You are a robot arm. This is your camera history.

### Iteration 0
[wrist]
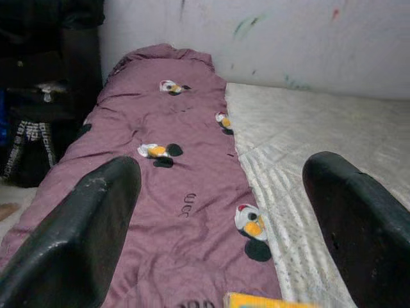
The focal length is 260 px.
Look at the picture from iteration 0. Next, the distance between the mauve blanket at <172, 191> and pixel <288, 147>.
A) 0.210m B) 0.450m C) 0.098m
B)

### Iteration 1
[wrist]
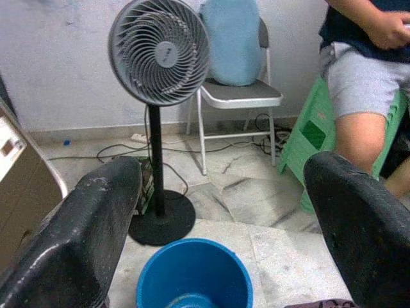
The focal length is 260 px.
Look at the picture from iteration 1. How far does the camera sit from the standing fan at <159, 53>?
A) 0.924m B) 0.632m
B)
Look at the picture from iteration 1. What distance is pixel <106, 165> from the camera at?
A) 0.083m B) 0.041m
A)
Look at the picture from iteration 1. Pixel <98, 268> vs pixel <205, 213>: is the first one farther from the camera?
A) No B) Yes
A)
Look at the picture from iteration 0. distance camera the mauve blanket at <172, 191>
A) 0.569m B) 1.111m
A)
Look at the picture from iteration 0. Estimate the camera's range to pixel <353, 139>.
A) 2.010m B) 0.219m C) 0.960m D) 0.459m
C)
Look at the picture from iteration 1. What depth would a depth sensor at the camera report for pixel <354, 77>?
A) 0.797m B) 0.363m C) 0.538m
A)
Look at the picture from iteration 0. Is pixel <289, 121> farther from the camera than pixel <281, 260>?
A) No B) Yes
B)
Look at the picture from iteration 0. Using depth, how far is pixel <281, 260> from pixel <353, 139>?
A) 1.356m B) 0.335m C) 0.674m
C)
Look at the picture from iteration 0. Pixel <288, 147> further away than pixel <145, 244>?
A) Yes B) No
A)
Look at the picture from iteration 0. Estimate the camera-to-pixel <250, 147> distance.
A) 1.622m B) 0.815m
B)
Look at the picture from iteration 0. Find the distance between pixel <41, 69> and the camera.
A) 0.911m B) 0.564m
A)
